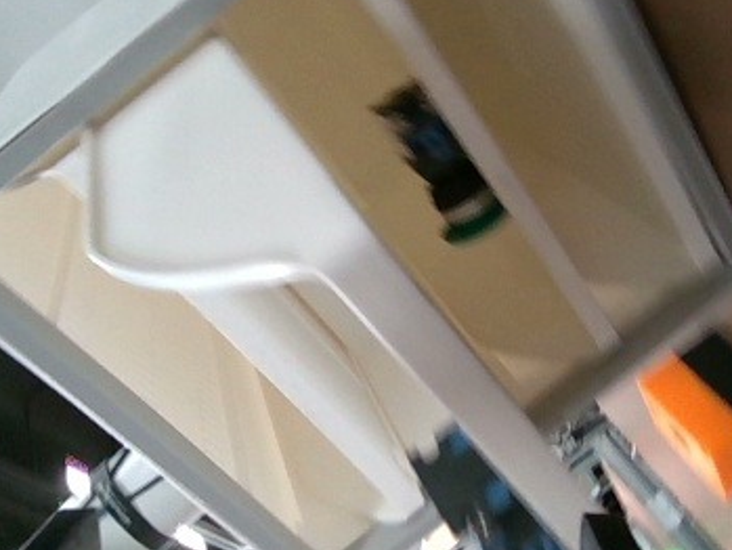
Query: depth from camera for the spot at pixel [479, 206]
Report lengths in mm.
Result: 388
Query: Give me the range from the camera to the spot at pixel [451, 204]. Report lengths in mm.
Result: 389
Query: What's the camera depth reading for the spot at pixel [403, 135]? Report lengths in mm.
Result: 376
Query: depth check: the spot at pixel [519, 336] beyond the spot at pixel [540, 471]?
Result: Yes
Query: How far does the spot at pixel [720, 80] lie from the point of view of this shot? Report lengths in mm.
Result: 328
Query: Depth of the spot at pixel [527, 481] from the viewer? Report lengths in mm.
Result: 255
